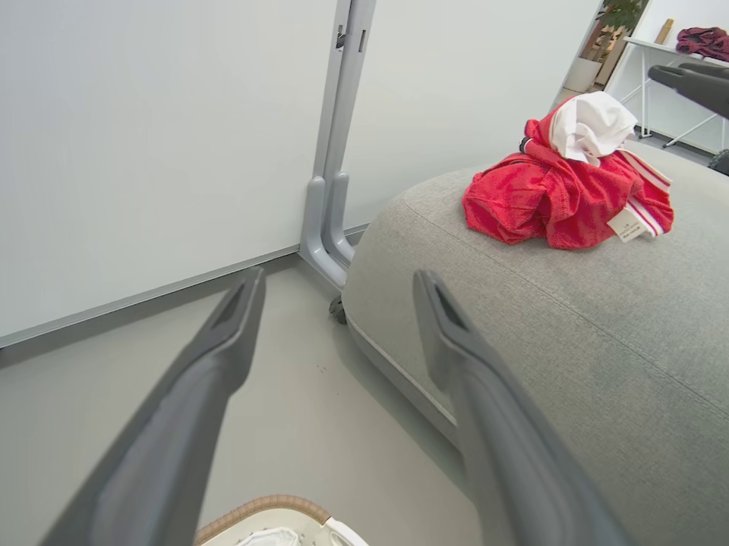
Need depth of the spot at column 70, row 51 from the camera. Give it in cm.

About 36 cm.

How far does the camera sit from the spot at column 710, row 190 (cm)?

About 76 cm.

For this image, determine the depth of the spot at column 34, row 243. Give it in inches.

About 17 in.

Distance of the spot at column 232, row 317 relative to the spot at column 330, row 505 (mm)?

About 514 mm.

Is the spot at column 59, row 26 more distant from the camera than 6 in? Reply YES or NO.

YES.

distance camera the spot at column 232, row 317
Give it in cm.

About 8 cm.

